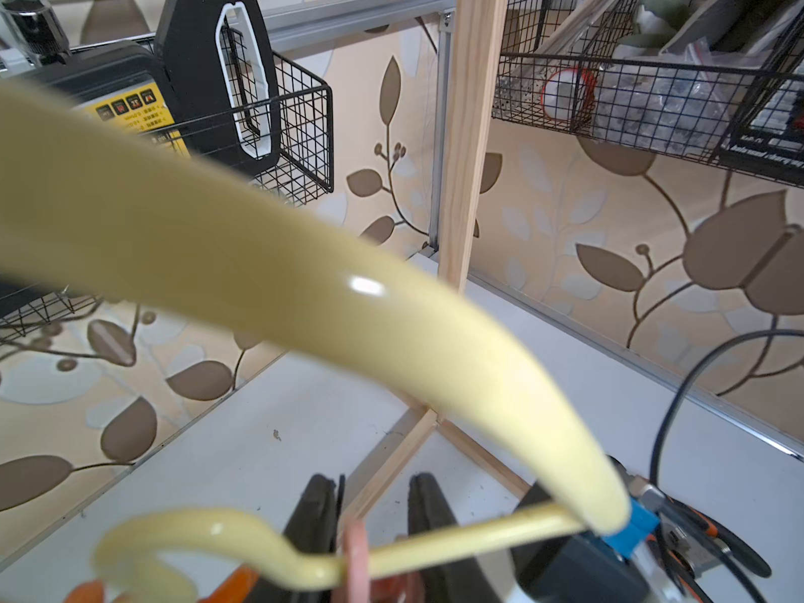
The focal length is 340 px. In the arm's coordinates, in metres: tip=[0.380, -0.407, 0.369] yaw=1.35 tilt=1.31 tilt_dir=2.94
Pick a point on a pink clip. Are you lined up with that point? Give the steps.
Pink clip: at (355, 547)
Going straight down, the gripper lands at: (374, 490)
Offset right in the image ≈ -0.002 m
Offset up in the image ≈ -0.019 m
Image right, in the arm's axes = (cos(yaw), sin(yaw)) = (cos(1.35), sin(1.35)) = (0.219, 0.976)
Image up, in the arm's axes = (-sin(yaw), cos(yaw)) = (-0.976, 0.219)
Move = offset right × image right + offset up × image up = -0.002 × (0.219, 0.976) + (-0.019) × (-0.976, 0.219) = (0.018, -0.006) m
Goal = tip + move = (0.380, -0.407) + (0.018, -0.006) = (0.398, -0.413) m
Length of the move = √(0.018² + (-0.006)²) = 0.019 m
Lined up (within 0.02 m)? 0.019 < 0.02, so yes
